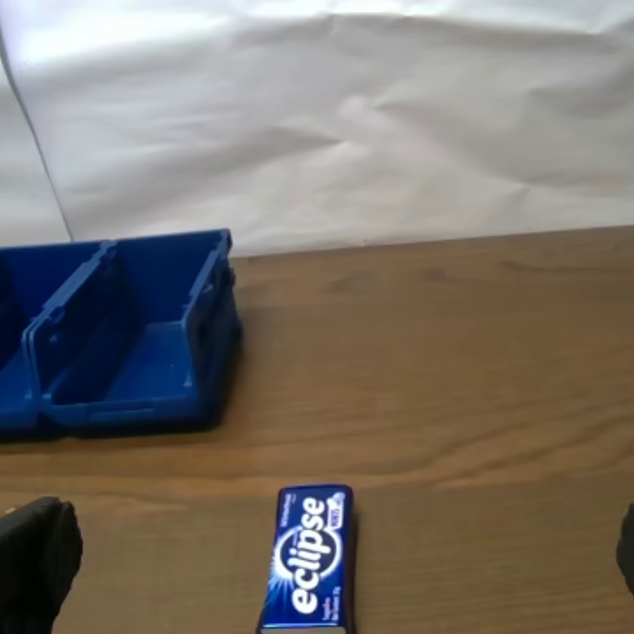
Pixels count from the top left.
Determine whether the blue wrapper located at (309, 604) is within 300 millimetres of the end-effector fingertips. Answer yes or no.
yes

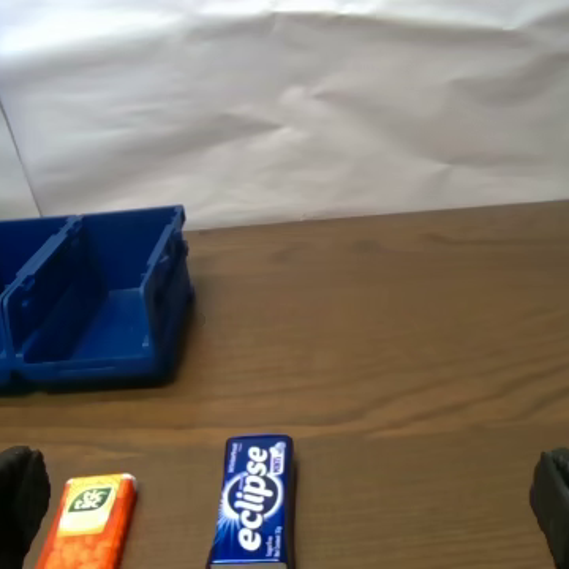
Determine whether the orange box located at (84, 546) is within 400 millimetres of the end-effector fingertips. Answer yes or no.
yes

